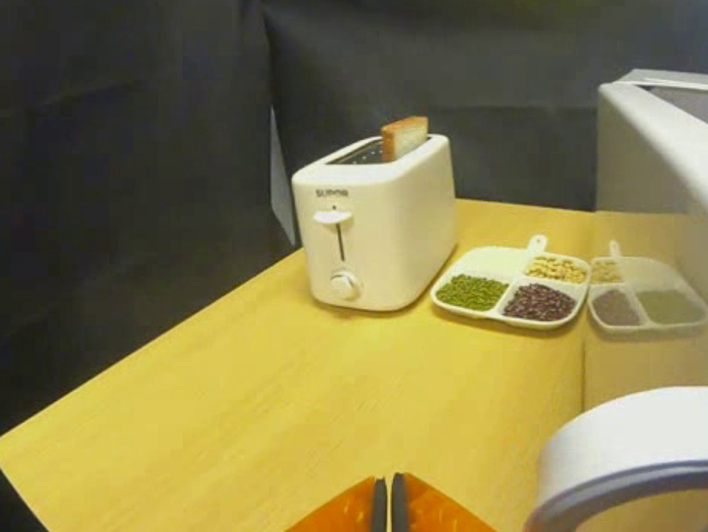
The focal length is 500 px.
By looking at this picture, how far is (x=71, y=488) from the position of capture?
315 millimetres

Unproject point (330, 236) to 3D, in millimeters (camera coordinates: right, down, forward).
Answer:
(-22, -33, 482)

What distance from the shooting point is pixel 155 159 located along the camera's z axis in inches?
31.84

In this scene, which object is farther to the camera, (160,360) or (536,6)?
(536,6)

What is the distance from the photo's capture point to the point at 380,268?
488 mm

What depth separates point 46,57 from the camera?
24.15 inches

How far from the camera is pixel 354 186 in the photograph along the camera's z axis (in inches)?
17.63

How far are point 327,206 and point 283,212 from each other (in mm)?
627

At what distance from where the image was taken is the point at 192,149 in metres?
0.861

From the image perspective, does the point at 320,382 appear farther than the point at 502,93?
No

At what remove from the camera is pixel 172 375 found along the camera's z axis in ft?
1.476

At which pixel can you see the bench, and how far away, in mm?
(257, 418), 382 mm

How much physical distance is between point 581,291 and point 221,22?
831 millimetres

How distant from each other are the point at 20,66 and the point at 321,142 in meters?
0.606

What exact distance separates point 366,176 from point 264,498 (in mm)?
319

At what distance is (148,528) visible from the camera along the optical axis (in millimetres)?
279

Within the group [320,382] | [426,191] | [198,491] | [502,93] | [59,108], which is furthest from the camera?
[502,93]

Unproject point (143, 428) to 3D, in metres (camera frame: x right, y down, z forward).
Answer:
(-0.181, 0.154, 0.380)
